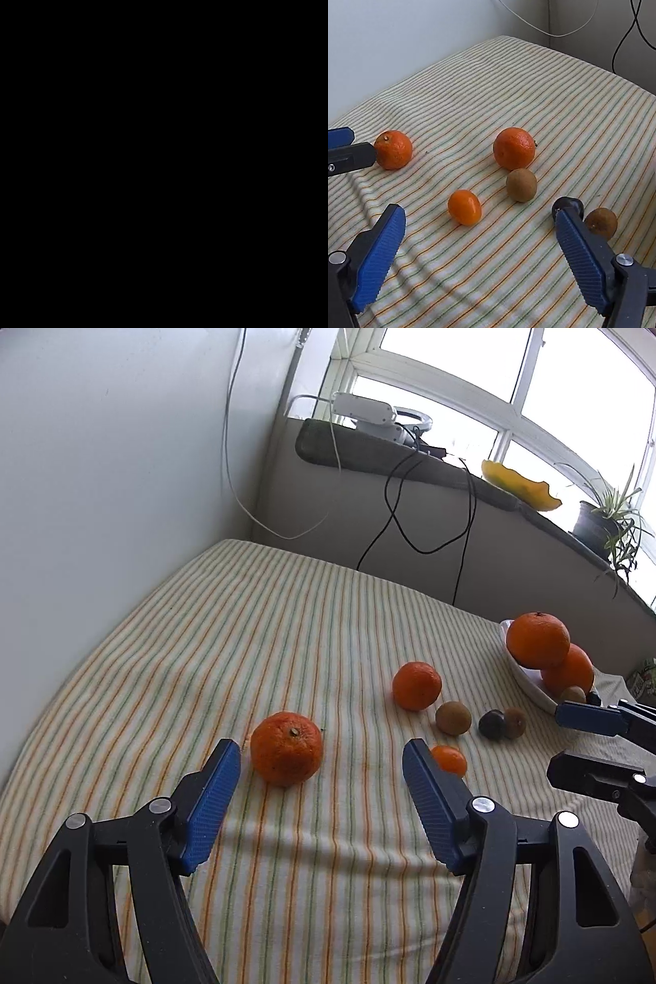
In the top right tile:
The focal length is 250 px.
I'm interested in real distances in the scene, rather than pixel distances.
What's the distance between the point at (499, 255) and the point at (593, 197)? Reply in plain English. My estimate is 0.090 m.
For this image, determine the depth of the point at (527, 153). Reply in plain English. The depth is 0.203 m.
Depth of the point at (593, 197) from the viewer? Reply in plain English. 0.190 m from the camera.
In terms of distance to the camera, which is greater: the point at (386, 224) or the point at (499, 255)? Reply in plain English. The point at (499, 255) is the more distant one.
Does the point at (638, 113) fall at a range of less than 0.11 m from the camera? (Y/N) N
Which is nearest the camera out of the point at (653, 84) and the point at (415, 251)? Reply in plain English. Closer: the point at (415, 251)
